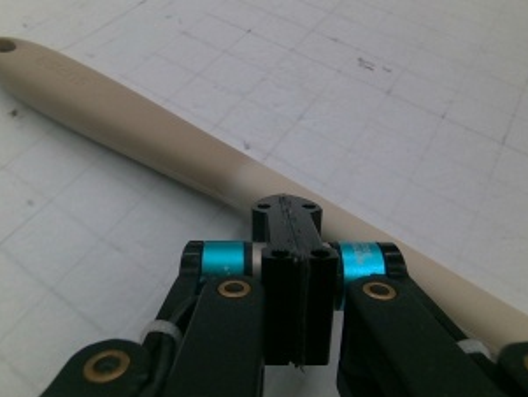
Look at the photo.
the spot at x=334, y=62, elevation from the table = 0 cm
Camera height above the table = 10 cm
